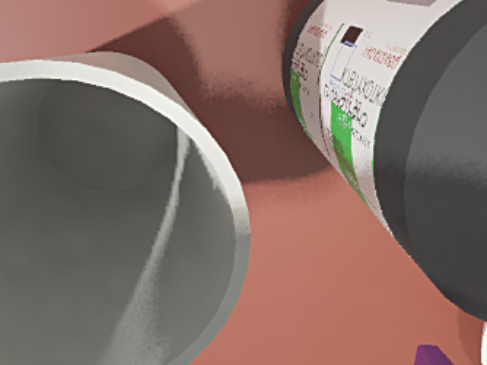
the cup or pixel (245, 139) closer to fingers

The cup.

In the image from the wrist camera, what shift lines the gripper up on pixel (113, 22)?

0.038 meters left, 0.044 meters up.

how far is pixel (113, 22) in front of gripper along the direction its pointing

Roughly 0.099 meters.

